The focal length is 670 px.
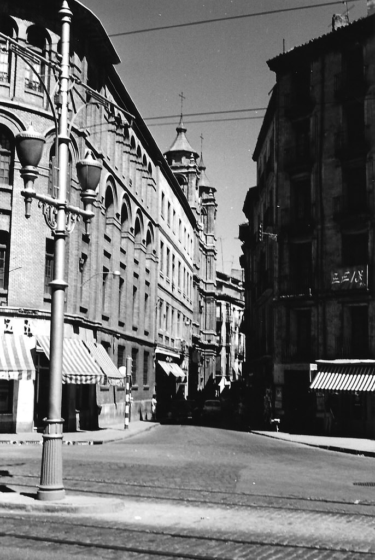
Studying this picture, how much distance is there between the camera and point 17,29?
93.8 feet

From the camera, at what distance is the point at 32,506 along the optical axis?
34.1 ft

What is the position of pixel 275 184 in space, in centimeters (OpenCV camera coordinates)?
(485, -530, 3716)

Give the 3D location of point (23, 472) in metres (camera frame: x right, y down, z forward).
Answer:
(-3.88, 4.55, 15.92)

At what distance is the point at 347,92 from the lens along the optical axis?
33812 mm

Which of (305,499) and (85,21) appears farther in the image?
(85,21)

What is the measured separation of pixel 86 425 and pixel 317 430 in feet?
36.1

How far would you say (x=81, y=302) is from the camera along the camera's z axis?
3136 centimetres

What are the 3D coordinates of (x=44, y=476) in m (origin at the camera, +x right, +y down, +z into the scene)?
(-2.34, 3.20, 10.95)

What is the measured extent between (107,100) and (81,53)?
766 inches

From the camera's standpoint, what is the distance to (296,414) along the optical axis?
3425 cm

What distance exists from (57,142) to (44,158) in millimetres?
17417

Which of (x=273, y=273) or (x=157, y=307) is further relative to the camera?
(x=157, y=307)

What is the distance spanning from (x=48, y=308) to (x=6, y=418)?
472cm

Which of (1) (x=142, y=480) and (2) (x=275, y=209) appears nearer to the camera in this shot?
(1) (x=142, y=480)

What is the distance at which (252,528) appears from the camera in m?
9.74

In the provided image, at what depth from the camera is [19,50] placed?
12773mm

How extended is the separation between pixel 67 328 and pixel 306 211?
47.5 feet

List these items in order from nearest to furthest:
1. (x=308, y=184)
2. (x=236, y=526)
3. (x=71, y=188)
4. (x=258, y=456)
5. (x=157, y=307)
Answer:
(x=236, y=526) → (x=258, y=456) → (x=71, y=188) → (x=308, y=184) → (x=157, y=307)

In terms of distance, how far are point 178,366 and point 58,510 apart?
161 feet

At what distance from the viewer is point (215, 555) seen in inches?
313

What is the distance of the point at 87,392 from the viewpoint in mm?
32062

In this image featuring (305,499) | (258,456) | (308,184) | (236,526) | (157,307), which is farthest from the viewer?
(157,307)
